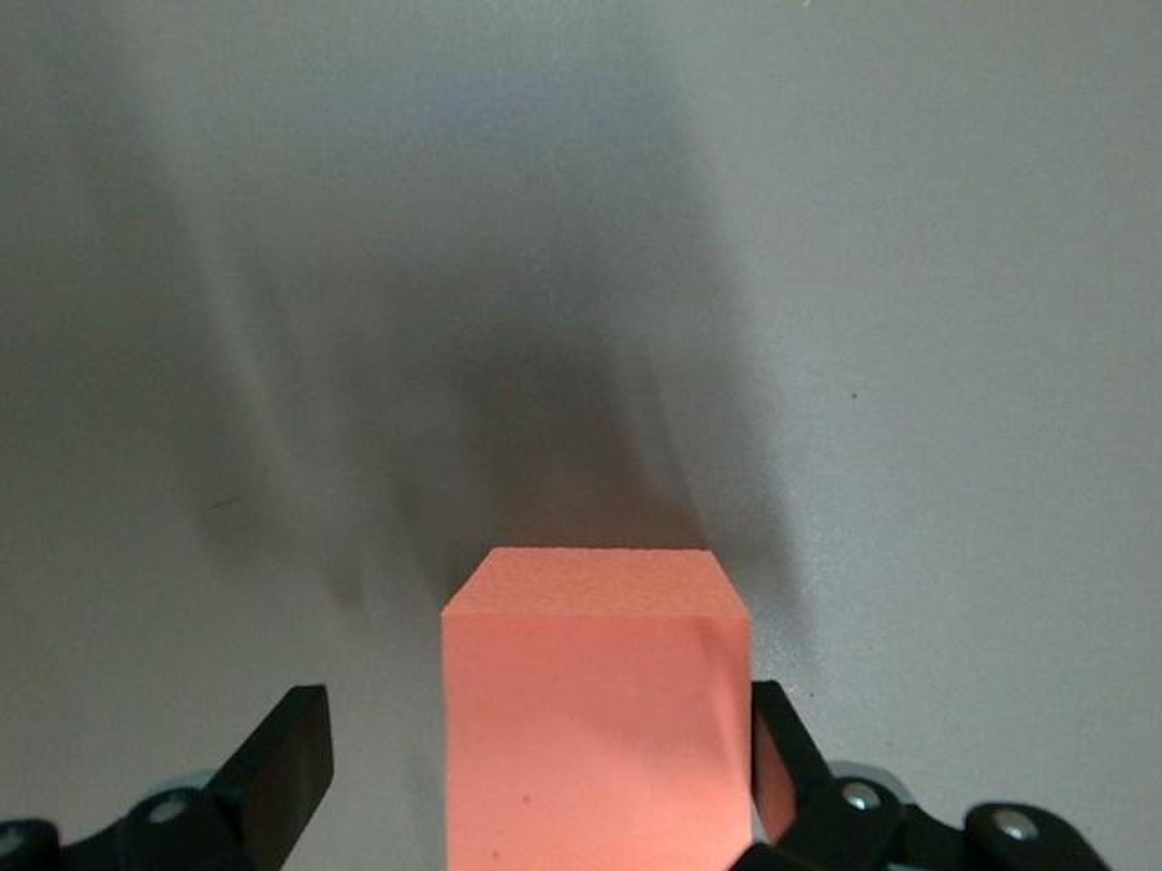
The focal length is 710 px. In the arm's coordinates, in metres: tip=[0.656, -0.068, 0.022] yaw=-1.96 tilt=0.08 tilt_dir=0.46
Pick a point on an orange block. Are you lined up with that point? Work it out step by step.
Orange block: at (600, 663)
Spot straight below the gripper: (538, 693)
Error right in the image ≈ 0.016 m
Error up in the image ≈ 0.019 m
Image right, in the arm's axes = (cos(yaw), sin(yaw)) = (cos(-1.96), sin(-1.96)) = (-0.379, -0.925)
Image up, in the arm's axes = (-sin(yaw), cos(yaw)) = (0.925, -0.379)
Move = error right * image right + error up * image up = 0.016 * (-0.379, -0.925) + 0.019 * (0.925, -0.379) = (0.012, -0.022) m
Goal = tip + move = (0.656, -0.068) + (0.012, -0.022) = (0.668, -0.090) m
Distance to move = sqrt(0.012^2 + (-0.022)^2) = 0.025 m
Lined up (within 0.02 m)? 0.025 >= 0.02, so no
